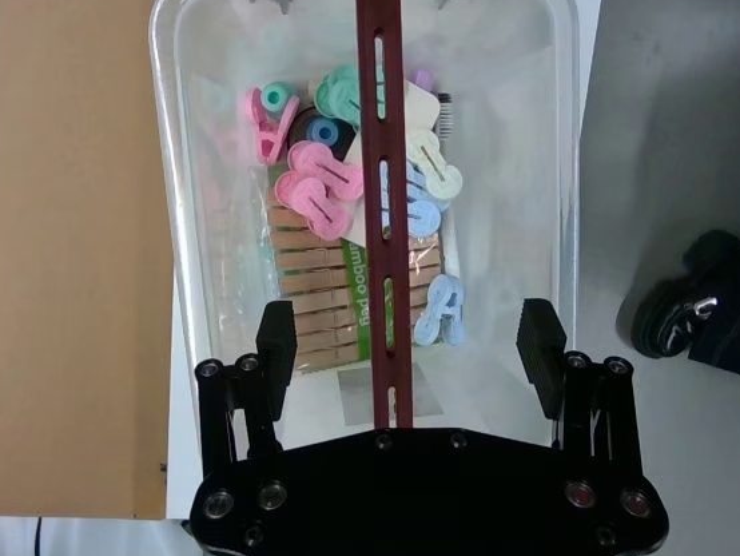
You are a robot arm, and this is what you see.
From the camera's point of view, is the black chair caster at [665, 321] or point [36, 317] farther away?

black chair caster at [665, 321]

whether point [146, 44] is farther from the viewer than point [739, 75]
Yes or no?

no

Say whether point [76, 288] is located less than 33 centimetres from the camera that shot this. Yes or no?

no

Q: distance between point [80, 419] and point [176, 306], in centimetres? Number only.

13.5

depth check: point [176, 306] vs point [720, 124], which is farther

point [720, 124]

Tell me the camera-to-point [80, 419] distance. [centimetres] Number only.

45.3

